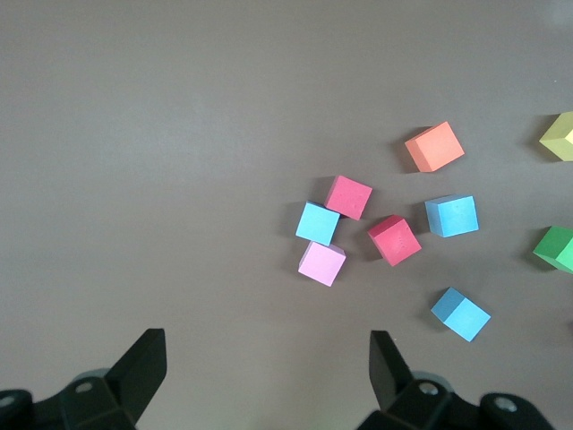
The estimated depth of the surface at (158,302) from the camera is 68.1cm.
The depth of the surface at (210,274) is 67.1cm.
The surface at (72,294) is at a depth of 68.2cm.
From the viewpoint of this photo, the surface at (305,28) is 60.7cm away.
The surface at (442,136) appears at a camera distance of 56.7cm.
